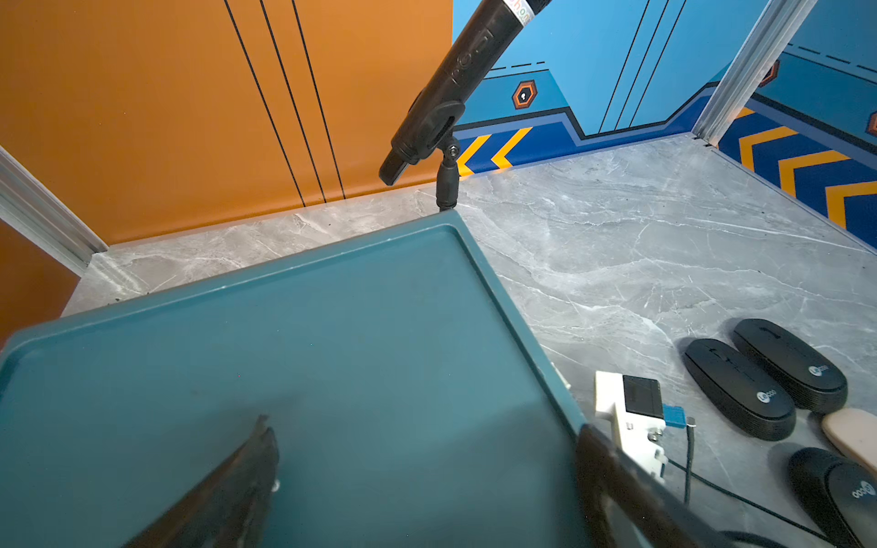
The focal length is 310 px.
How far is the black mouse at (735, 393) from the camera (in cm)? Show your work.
Actual span ≈ 5.8 cm
Edge pixels: (721, 411), (758, 366)
Span in the image = sqrt((758 - 721)^2 + (411 - 366)^2) = 58 px
Distance from the camera = focal length * actual span / span in the image = 310 * 5.8 / 58 = 31.0 cm
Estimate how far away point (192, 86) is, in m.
0.397
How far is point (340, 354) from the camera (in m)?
0.123
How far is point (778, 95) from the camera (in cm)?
56.8
